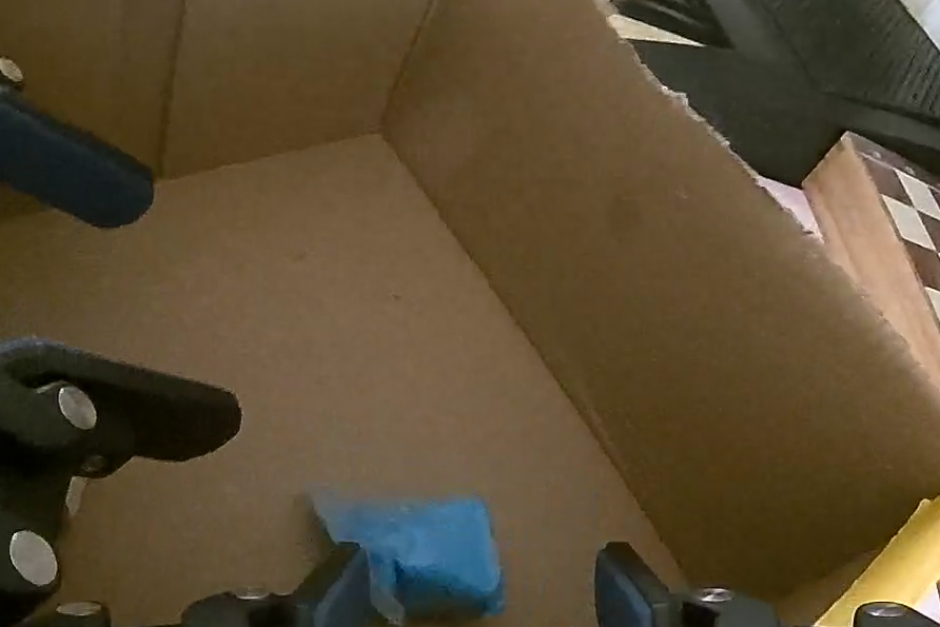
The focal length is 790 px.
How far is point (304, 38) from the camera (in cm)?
24.0
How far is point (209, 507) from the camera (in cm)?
20.5
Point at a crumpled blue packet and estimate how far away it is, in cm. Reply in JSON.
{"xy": [428, 553], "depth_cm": 19.9}
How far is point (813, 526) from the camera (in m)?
0.20
